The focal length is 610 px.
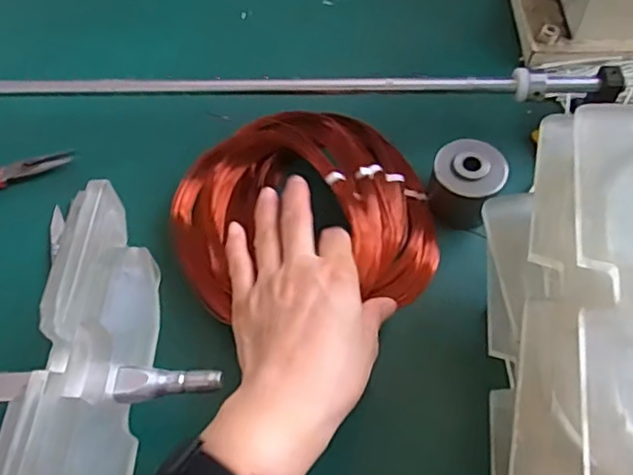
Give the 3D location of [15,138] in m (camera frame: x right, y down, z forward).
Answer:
(-0.253, -0.083, 0.500)

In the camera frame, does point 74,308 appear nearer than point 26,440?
No

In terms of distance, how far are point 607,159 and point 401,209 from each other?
0.518 feet

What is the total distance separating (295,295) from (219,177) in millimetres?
154

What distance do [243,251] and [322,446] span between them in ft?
0.410

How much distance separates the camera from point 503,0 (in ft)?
1.872

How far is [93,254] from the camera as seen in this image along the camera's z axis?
31.1 centimetres

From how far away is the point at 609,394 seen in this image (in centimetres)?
23.0

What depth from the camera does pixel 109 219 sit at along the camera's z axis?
1.084ft

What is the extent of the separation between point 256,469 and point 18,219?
0.310m

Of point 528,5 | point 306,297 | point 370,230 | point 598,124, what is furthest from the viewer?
point 528,5

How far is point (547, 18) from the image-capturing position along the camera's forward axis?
0.523 metres

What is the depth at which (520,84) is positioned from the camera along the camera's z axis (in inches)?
17.15

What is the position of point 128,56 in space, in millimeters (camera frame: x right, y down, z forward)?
(-188, -180, 595)

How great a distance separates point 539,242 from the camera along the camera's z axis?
0.287 m

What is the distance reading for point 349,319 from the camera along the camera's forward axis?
318 millimetres

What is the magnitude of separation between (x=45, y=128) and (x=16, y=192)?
66 millimetres

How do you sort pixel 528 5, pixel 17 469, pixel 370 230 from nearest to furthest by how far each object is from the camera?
1. pixel 17 469
2. pixel 370 230
3. pixel 528 5

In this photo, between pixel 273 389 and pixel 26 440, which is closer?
pixel 26 440

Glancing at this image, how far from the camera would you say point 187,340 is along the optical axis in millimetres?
387

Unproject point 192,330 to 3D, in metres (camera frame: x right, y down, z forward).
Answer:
(-0.079, 0.059, 0.388)

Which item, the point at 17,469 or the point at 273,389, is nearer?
the point at 17,469

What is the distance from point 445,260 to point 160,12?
392mm
